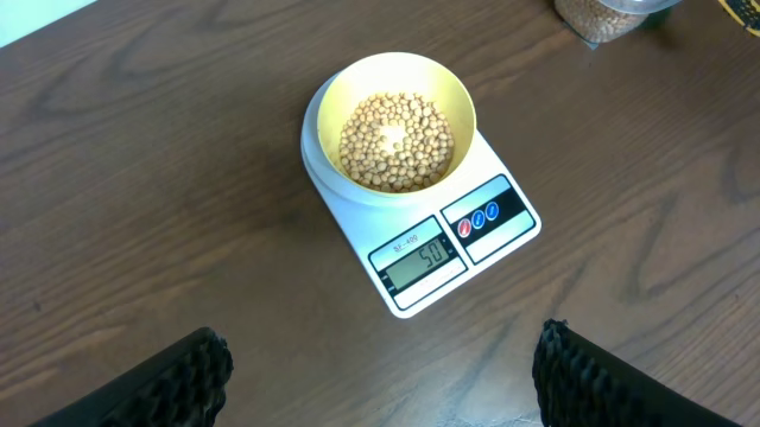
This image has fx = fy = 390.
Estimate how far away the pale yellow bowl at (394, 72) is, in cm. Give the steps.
Physical size: about 11.8 cm
Edges: (328, 90), (464, 157)
Size in the image = sqrt((464 - 328)^2 + (157 - 90)^2) = 152 px
Depth = focal length * physical size / size in the image = 390 * 11.8 / 152 = 30.3 cm
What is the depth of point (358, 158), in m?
0.317
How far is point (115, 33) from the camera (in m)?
0.418
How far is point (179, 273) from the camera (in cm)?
34.2
